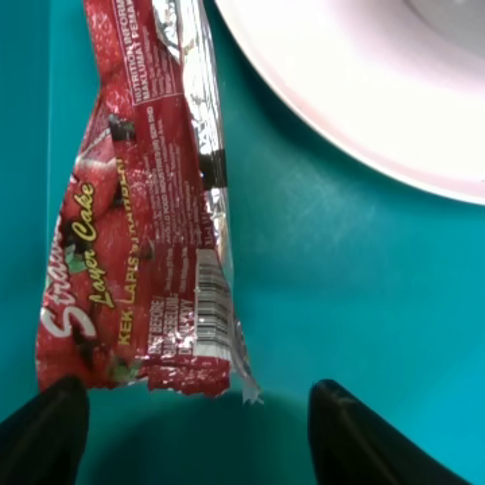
- the red wrapper distance from fingertips: 1.8 in.
- gap fingertips the teal tray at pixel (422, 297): 3.4 in.
